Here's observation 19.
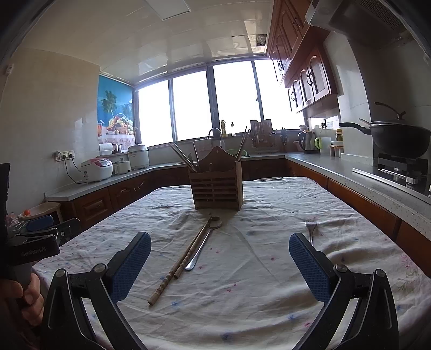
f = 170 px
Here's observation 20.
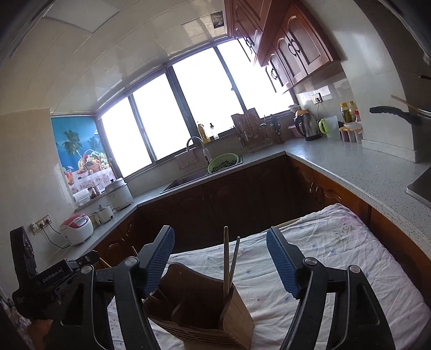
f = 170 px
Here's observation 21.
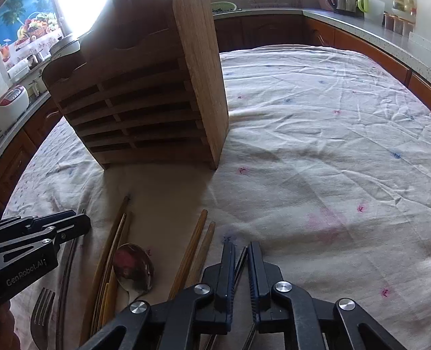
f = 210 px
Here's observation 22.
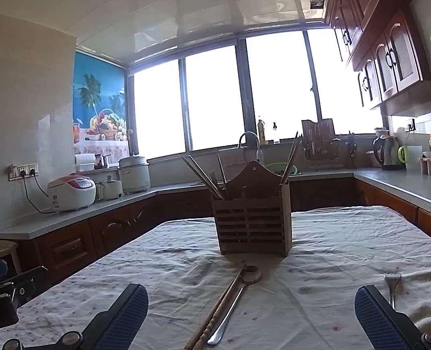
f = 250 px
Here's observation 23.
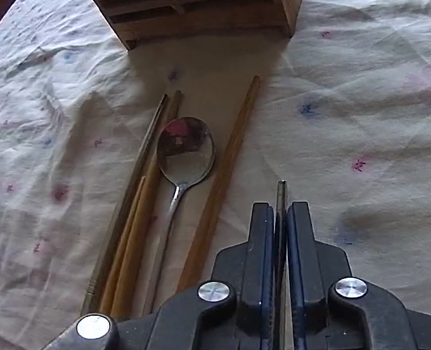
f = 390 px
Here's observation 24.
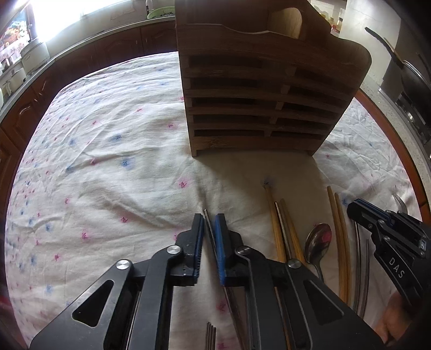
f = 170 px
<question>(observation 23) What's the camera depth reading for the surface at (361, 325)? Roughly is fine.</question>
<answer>around 7 centimeters</answer>
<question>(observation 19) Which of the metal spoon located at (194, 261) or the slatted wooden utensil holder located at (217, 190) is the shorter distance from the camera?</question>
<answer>the metal spoon</answer>
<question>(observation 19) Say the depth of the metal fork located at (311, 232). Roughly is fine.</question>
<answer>around 29 centimeters</answer>
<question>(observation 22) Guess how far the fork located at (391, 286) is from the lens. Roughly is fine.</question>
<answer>around 24 centimeters</answer>
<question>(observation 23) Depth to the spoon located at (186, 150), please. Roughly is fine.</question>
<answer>around 20 centimeters</answer>
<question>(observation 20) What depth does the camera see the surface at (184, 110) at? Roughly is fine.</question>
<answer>around 189 centimeters</answer>
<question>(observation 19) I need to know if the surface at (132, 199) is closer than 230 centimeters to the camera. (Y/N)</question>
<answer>Y</answer>
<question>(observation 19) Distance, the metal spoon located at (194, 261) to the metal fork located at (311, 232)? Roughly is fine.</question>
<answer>around 23 centimeters</answer>
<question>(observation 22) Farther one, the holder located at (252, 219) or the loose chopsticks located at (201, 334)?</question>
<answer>the holder</answer>
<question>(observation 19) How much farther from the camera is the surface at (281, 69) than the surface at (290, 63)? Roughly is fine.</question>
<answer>around 31 centimeters</answer>
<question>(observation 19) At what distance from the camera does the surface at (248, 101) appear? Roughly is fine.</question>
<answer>around 215 centimeters</answer>
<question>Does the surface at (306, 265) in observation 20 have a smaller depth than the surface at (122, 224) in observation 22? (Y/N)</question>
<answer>Y</answer>
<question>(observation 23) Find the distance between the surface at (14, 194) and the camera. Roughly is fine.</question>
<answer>around 26 centimeters</answer>
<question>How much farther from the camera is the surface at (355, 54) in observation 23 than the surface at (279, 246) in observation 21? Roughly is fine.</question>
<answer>9 centimeters</answer>
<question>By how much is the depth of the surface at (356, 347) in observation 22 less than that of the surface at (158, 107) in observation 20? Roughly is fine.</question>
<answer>176 centimeters</answer>
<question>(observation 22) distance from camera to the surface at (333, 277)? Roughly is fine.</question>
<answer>around 32 centimeters</answer>
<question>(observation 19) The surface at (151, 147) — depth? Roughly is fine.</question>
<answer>around 243 centimeters</answer>
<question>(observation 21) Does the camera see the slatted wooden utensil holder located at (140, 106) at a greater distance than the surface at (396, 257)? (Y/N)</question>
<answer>Y</answer>
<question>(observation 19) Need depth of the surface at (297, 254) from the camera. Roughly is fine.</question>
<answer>around 9 centimeters</answer>
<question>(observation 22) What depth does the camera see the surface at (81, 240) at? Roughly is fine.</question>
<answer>around 115 centimeters</answer>
